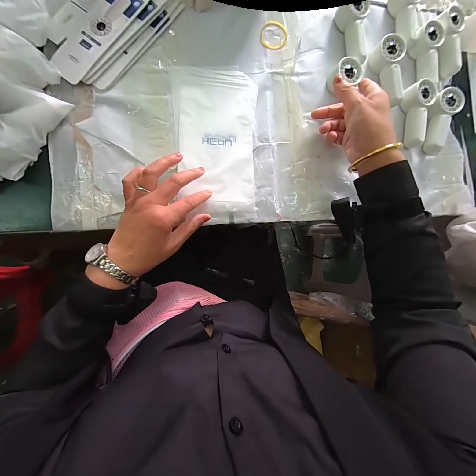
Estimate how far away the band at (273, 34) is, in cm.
37.3
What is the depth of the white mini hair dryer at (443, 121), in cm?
40.2
